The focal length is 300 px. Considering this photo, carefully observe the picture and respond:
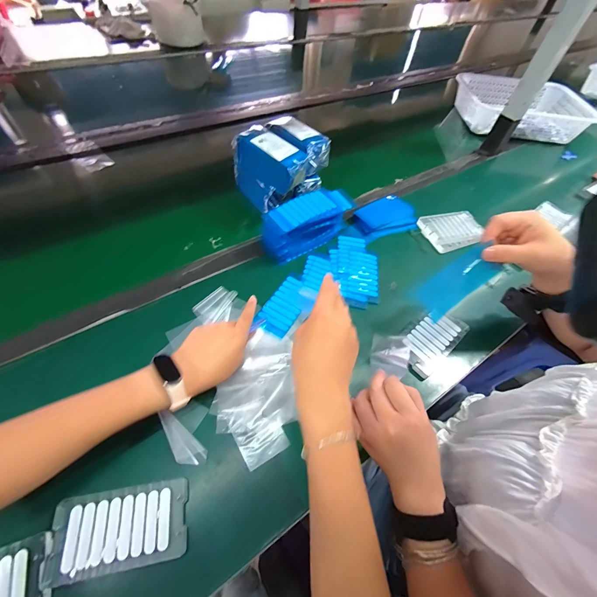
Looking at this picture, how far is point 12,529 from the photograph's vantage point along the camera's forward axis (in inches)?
11.69

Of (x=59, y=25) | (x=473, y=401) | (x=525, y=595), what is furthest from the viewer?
(x=59, y=25)

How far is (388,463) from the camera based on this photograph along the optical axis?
0.33 m

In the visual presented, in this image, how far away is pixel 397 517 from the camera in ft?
1.08

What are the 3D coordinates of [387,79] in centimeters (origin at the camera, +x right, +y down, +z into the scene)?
(30.3, -74.4, 102.4)

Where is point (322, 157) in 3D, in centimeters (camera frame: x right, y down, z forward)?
(4.5, -26.6, 57.1)

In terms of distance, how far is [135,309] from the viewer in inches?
17.56

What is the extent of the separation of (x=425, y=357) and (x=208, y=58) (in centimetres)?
129.9

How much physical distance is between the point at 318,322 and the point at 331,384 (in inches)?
2.47

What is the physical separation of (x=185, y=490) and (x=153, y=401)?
4.22 inches

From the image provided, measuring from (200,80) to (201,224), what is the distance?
84.7 cm

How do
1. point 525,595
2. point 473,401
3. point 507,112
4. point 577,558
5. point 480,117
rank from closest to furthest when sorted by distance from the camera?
point 577,558, point 525,595, point 473,401, point 507,112, point 480,117

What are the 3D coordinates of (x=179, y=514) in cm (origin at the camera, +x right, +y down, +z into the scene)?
(-12.3, 22.3, 31.1)

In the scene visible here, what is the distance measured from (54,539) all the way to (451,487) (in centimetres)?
42.8

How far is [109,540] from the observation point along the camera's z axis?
291 millimetres

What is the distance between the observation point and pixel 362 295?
501 millimetres

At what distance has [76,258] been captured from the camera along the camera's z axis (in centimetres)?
56.1

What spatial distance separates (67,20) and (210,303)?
1.36m

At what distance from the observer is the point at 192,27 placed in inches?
40.75

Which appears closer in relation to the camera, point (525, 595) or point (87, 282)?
point (525, 595)

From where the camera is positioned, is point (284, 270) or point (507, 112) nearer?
point (284, 270)

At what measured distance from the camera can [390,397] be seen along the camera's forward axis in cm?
33.4

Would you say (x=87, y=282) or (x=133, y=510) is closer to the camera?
(x=133, y=510)
